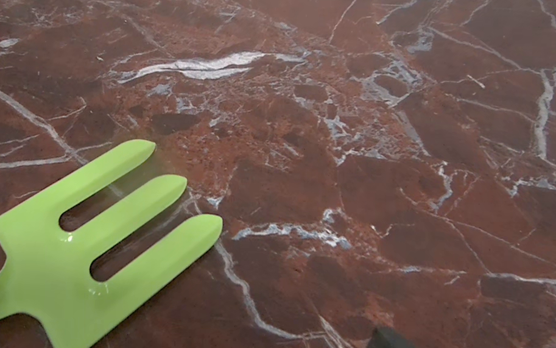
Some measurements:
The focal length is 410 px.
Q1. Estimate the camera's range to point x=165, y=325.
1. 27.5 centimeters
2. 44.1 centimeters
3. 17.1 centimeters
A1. 3

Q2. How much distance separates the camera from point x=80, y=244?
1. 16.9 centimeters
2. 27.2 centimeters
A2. 1

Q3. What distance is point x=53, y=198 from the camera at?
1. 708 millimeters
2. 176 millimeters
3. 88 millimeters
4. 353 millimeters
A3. 2

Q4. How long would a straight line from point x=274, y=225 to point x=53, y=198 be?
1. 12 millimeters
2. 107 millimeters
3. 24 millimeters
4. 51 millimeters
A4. 2

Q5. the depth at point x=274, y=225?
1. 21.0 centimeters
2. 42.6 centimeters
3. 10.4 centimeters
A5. 1

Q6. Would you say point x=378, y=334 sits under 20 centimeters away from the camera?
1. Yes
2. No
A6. 1

